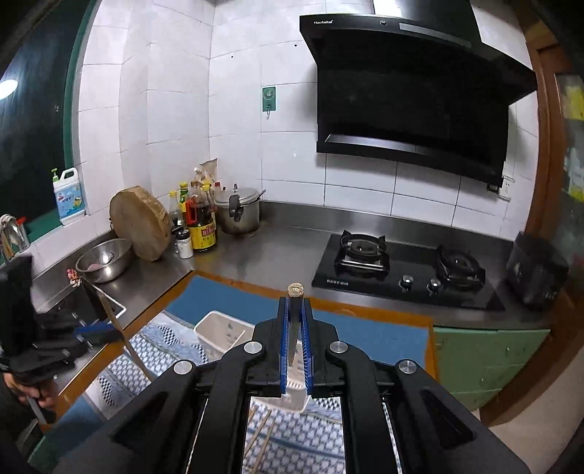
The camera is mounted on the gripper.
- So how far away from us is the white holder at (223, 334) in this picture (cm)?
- 37.2 cm
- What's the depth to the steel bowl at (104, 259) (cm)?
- 74.3 cm
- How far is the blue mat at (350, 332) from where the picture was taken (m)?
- 0.479 m
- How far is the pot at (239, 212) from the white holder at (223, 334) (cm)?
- 61.0 cm
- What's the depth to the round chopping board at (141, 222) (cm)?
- 72.3 cm
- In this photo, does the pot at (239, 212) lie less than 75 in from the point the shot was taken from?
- yes
